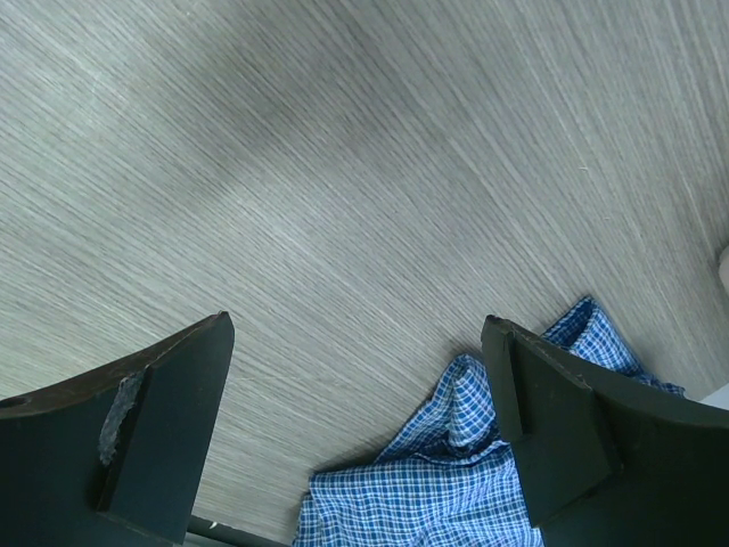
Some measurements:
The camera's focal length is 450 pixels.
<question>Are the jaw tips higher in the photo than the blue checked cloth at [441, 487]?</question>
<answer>yes</answer>
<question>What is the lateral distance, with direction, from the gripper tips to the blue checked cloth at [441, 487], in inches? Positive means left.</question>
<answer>-2</answer>
